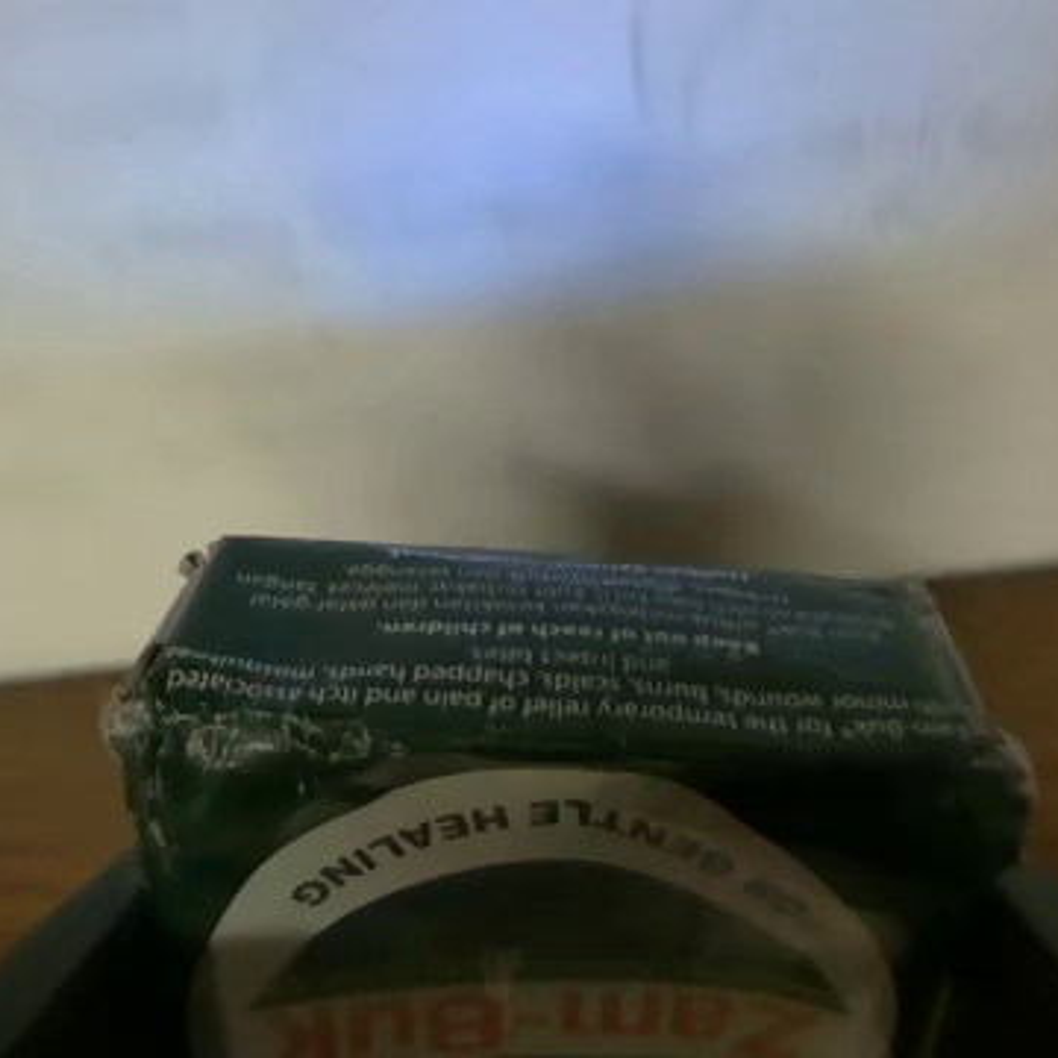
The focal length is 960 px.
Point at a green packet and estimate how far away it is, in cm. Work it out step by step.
Position in the image: (574, 806)
Edge pixels: (130, 797), (1030, 797)
Span in the image = 1030 - 130 = 900 px
True span ≈ 6.5 cm
Distance from the camera = focal length · true span / span in the image = 960 · 6.5 / 900 = 6.9 cm
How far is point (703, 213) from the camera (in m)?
0.16
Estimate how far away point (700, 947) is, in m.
0.07
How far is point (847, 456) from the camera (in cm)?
22.2
